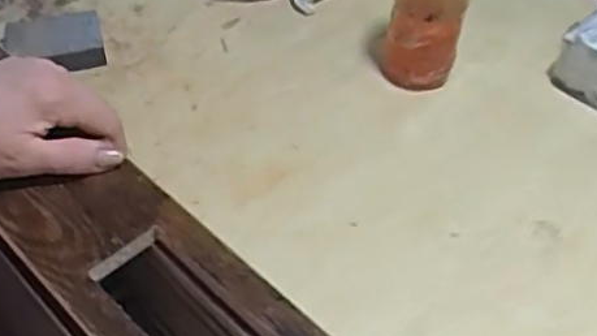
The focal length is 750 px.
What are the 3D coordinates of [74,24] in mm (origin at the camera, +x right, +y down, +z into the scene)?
(-240, -154, 790)

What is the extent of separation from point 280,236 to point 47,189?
235mm

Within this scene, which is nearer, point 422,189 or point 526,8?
point 422,189

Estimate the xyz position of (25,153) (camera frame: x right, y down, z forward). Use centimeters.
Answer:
(-15.6, -0.9, 42.2)

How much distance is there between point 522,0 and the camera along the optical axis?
2.824 feet

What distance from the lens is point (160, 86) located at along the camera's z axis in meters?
0.75

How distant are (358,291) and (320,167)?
4.99 inches

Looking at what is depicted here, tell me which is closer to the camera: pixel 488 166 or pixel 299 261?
pixel 299 261

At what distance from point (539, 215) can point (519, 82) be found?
169 millimetres

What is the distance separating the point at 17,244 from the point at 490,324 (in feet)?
1.15

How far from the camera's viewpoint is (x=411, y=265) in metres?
0.61

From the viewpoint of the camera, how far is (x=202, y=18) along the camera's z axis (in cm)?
82.2

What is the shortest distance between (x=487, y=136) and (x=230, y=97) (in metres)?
0.25

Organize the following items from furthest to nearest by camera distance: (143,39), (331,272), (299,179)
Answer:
(143,39)
(299,179)
(331,272)

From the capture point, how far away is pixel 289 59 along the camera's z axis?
2.533 ft

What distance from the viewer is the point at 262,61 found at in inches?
30.59

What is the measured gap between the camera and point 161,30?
79.5 centimetres

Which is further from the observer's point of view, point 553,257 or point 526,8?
point 526,8

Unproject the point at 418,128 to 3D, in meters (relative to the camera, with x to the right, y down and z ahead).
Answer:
(0.111, -0.037, 0.704)

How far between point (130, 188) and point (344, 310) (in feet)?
0.73

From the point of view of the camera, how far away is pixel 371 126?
69.6 cm

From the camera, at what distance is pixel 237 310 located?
1.271 feet

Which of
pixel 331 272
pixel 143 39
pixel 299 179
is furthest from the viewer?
pixel 143 39
